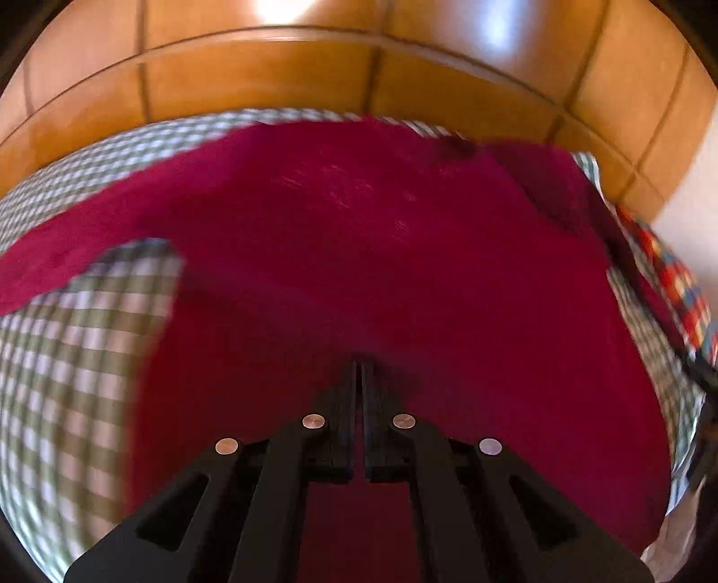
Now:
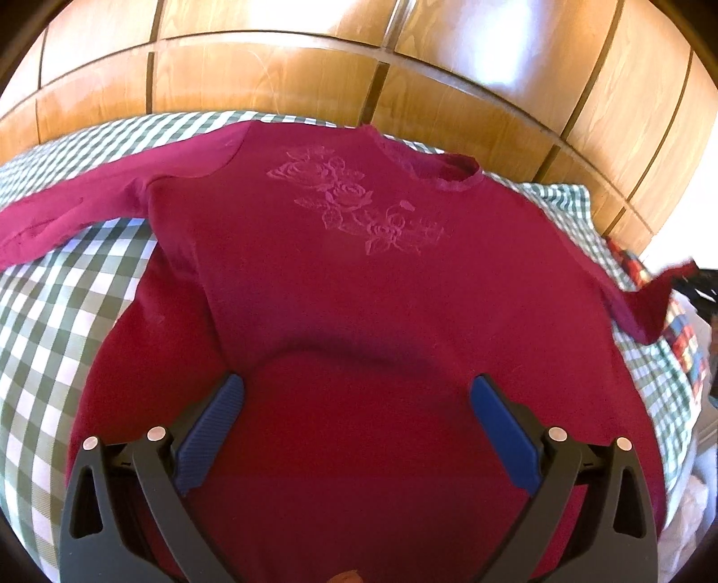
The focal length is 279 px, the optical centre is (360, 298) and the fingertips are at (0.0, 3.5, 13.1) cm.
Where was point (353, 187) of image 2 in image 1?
[361, 187]
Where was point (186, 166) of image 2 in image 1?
[198, 180]
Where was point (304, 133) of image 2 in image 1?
[307, 132]
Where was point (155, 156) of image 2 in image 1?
[164, 171]
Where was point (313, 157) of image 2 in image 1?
[318, 158]
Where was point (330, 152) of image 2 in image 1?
[335, 151]
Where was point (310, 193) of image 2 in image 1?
[319, 198]
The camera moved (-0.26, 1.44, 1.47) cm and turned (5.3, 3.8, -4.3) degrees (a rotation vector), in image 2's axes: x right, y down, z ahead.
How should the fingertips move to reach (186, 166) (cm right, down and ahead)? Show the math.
Match in image 1: (198, 180)
Lens distortion: too large to triangulate
Depth ≈ 18.2 cm
Right of the camera ≈ -14.6 cm
Down from the camera ≈ -11.2 cm
Offset = (right, down, depth) - fingertips = (-14.6, -11.2, 18.2) - (0.0, 3.5, 13.1) = (-14.6, -14.7, 5.1) cm
Between the fingers? no
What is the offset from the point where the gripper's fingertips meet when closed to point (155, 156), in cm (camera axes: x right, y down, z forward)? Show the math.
Match in image 1: (164, 171)
Lens distortion: too large to triangulate
Depth ≈ 18.8 cm
Right of the camera ≈ -19.9 cm
Down from the camera ≈ -13.8 cm
Offset = (right, down, depth) - fingertips = (-19.9, -13.8, 18.8) - (0.0, 3.5, 13.1) = (-19.9, -17.3, 5.7) cm
Between the fingers? no
